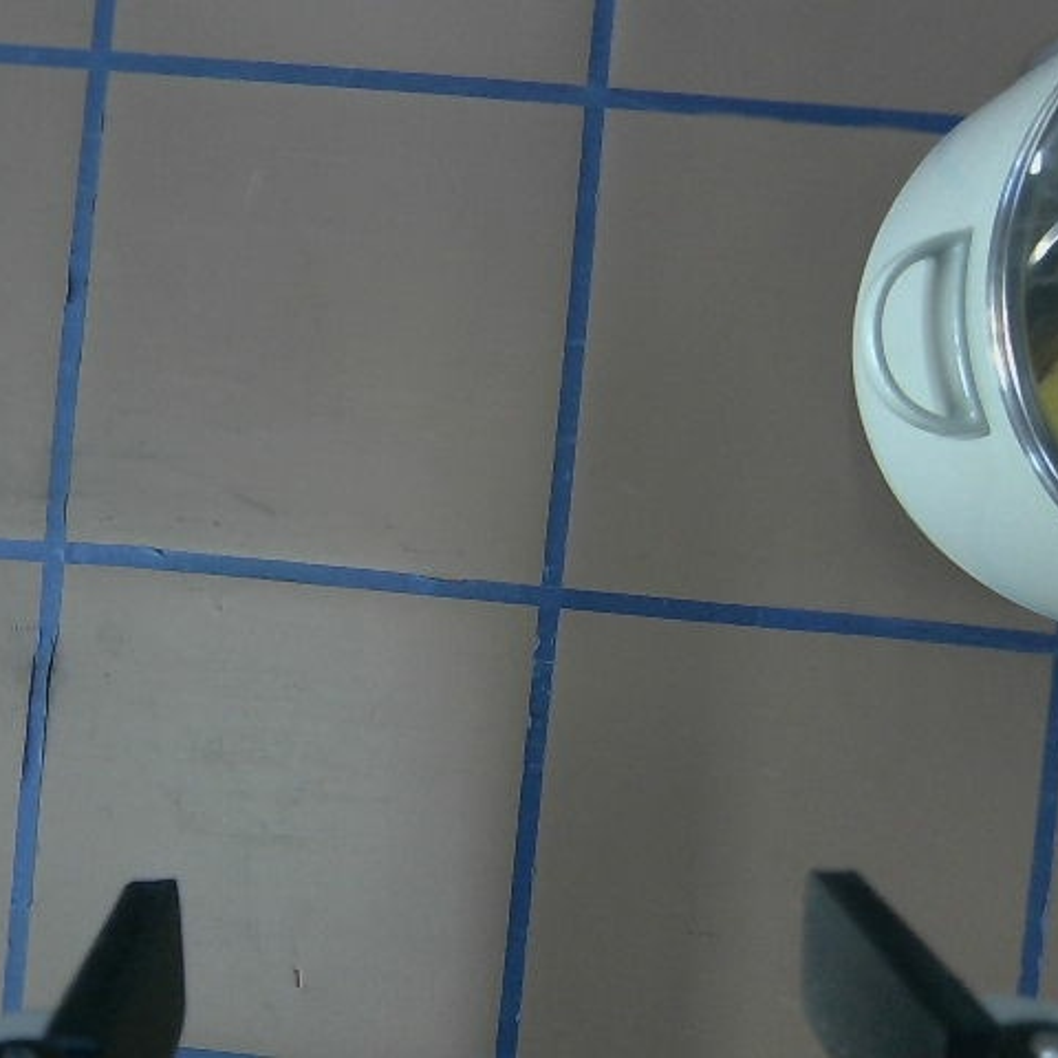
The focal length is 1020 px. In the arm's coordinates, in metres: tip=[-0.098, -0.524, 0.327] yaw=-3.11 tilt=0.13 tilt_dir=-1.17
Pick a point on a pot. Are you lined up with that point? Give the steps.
Pot: pixel (995, 417)
Spot straight below the gripper: (464, 660)
Error right in the image ≈ 0.182 m
Error up in the image ≈ 0.096 m
Image right, in the arm's axes = (cos(yaw), sin(yaw)) = (cos(-3.11), sin(-3.11)) = (-1.000, -0.032)
Image up, in the arm's axes = (-sin(yaw), cos(yaw)) = (0.032, -1.000)
Move = error right · image right + error up · image up = 0.182 · (-1.000, -0.032) + 0.096 · (0.032, -1.000) = (-0.179, -0.102) m
Goal = tip + move = (-0.098, -0.524) + (-0.179, -0.102) = (-0.277, -0.626) m
Distance to move = √((-0.179)² + (-0.102)²) = 0.206 m
Lined up (within 0.02 m)? 0.206 ≥ 0.02, so no
